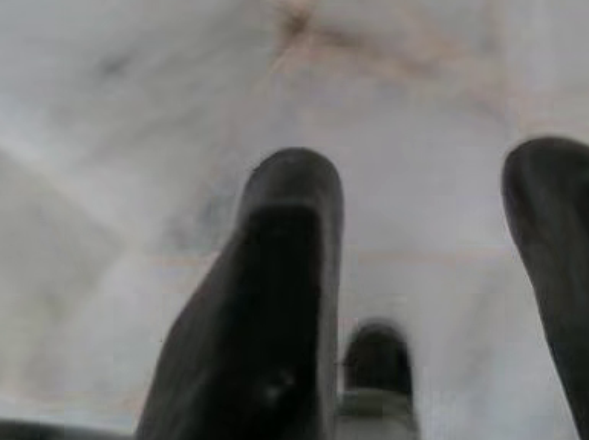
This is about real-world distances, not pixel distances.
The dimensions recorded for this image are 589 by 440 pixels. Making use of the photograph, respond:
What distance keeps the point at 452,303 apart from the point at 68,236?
1.402 ft

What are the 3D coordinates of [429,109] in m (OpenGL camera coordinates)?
(0.145, 0.119, -0.651)

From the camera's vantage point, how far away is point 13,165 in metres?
0.752

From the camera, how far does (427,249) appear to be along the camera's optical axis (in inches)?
25.36

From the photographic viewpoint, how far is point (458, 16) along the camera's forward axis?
651mm

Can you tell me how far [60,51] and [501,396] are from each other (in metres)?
0.643

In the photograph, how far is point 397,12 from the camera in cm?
66.1

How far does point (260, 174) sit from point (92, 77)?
0.711m

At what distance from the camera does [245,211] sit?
80 millimetres

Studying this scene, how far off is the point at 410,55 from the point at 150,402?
2.075ft

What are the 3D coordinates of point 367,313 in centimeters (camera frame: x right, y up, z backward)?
(7.8, -9.8, -65.3)

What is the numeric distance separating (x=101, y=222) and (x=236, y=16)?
0.275m

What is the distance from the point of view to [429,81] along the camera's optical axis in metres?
0.653

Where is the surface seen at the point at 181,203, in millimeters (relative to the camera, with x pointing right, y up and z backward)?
(-122, 18, -698)

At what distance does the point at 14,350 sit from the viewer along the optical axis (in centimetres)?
73.3

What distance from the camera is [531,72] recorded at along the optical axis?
2.088 ft

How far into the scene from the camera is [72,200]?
0.726 metres

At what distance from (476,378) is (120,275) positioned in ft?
1.298
